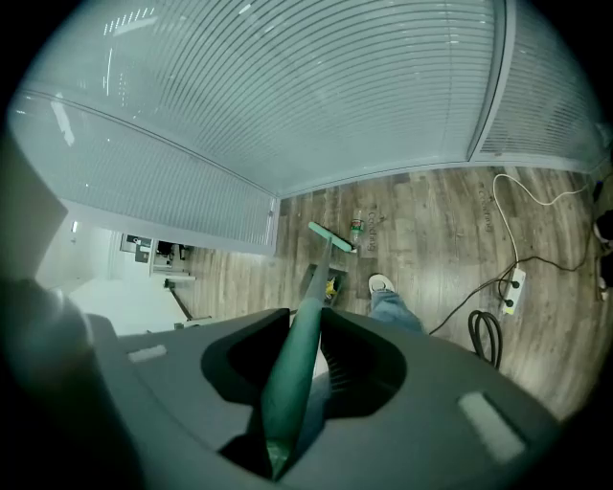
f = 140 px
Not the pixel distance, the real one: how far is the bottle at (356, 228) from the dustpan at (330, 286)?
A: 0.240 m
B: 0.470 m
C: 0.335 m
C
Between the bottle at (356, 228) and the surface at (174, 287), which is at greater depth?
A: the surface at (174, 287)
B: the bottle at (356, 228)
A
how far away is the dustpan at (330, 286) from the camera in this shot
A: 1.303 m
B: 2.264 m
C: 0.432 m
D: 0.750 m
D
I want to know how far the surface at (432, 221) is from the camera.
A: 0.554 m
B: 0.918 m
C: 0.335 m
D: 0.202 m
A
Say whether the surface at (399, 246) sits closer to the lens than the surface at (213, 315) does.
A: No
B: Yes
B
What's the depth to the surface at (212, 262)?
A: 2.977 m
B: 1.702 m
B
